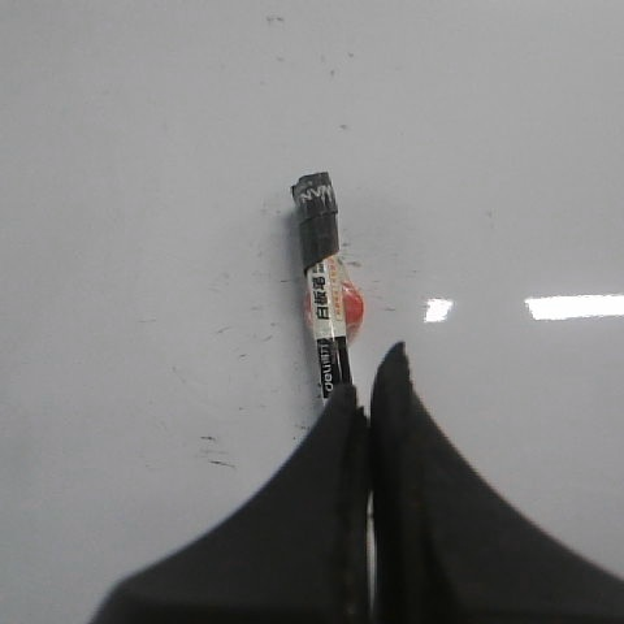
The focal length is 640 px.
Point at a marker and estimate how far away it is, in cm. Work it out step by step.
Pixel: (315, 200)
Edge pixels: (307, 288), (342, 282)
Size in pixels = sqrt((342 - 307)^2 + (288 - 282)^2) = 36 px
Real size: about 1.7 cm
Depth = focal length * real size / size in pixels = 640 * 1.7 / 36 = 30.2 cm
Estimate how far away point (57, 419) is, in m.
0.33
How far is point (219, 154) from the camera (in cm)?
33.9
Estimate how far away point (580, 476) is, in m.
0.32
